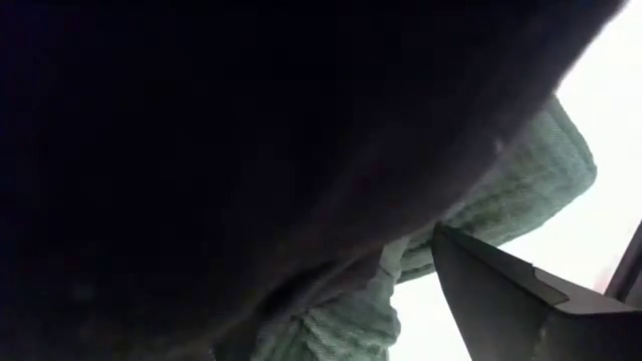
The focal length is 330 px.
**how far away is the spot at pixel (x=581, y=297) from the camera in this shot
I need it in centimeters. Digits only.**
6.0

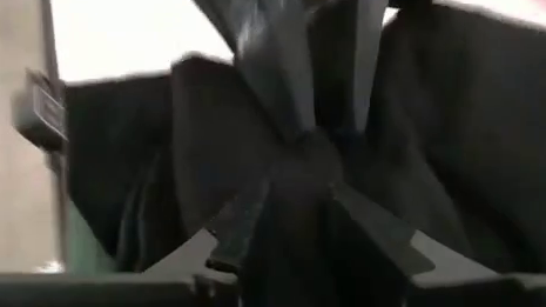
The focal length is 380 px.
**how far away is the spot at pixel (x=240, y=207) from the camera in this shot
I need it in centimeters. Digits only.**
8.5

